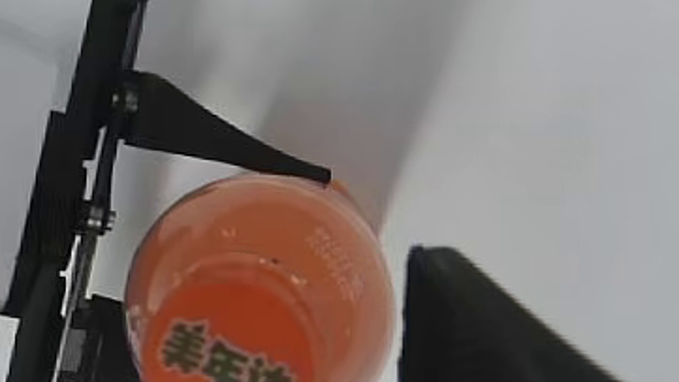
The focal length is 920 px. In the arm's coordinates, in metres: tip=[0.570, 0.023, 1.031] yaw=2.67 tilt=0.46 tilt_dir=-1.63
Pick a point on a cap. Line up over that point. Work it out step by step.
Cap: pixel (247, 354)
Where the gripper would land: (224, 287)
Error right in the image ≈ 0.003 m
Error up in the image ≈ -0.011 m
Image right, in the arm's axes = (cos(yaw), sin(yaw)) = (cos(2.67), sin(2.67)) = (-0.891, 0.454)
Image up, in the arm's axes = (-sin(yaw), cos(yaw)) = (-0.454, -0.891)
Move = error right · image right + error up · image up = 0.003 · (-0.891, 0.454) + (-0.011) · (-0.454, -0.891) = (0.002, 0.011) m
Target = tip + move = (0.570, 0.023) + (0.002, 0.011) = (0.572, 0.034) m
Length of the move = √(0.002² + 0.011²) = 0.011 m
Lined up before the move (within 0.02 m)? 0.011 < 0.02, so yes
